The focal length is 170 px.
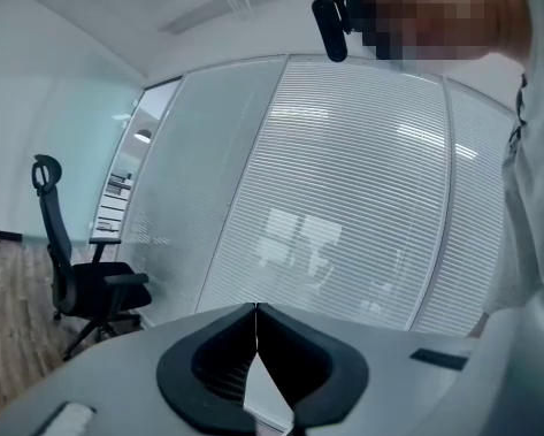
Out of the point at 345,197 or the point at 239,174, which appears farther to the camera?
the point at 239,174

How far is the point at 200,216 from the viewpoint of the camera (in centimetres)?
105.7

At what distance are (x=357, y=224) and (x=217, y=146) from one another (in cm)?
98.3

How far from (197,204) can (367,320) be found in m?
1.170

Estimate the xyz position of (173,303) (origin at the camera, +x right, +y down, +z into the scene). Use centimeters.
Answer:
(-68.7, 60.9, 102.9)

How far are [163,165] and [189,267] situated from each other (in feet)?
2.938

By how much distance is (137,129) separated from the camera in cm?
193.2

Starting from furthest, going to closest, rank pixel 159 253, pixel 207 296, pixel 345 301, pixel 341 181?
pixel 159 253, pixel 207 296, pixel 341 181, pixel 345 301

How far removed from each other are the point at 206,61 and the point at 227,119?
944 mm

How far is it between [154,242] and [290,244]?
104.8 centimetres

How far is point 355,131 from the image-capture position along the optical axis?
0.854m

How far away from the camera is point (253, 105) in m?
1.074

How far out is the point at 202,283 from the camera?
979 mm

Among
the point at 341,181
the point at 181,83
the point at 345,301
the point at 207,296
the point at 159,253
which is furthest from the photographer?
the point at 181,83

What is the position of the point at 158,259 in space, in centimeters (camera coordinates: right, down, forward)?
(-85.7, 31.8, 112.7)

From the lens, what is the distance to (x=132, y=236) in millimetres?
1268

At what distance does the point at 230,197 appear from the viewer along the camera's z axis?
101.1 centimetres

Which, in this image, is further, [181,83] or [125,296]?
[181,83]

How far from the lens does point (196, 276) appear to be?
0.999 meters

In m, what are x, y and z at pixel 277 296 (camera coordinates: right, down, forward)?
(0.035, 0.400, 0.843)

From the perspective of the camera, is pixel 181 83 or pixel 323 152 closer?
pixel 323 152

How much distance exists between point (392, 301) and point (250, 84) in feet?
5.324

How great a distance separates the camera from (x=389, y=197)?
30.14 inches
